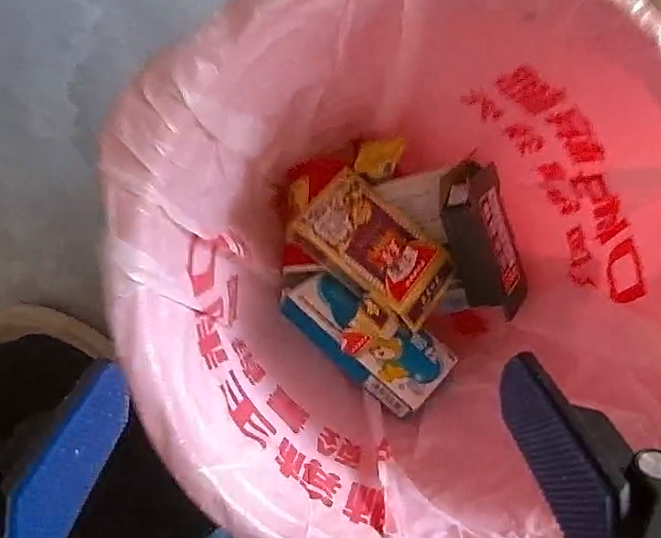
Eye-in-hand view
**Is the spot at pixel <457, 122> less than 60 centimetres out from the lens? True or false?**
True

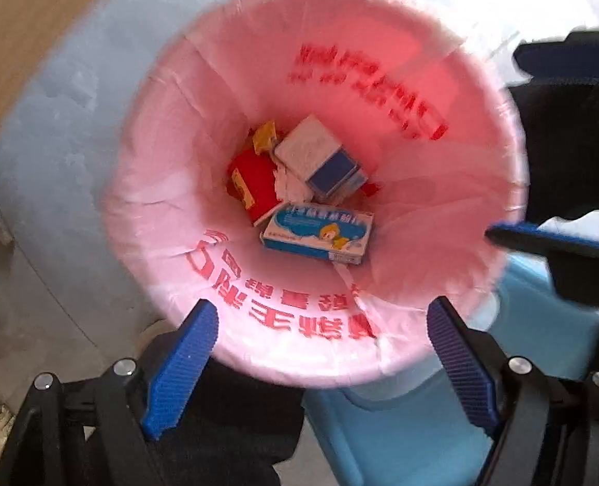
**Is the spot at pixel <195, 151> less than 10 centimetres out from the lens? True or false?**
False

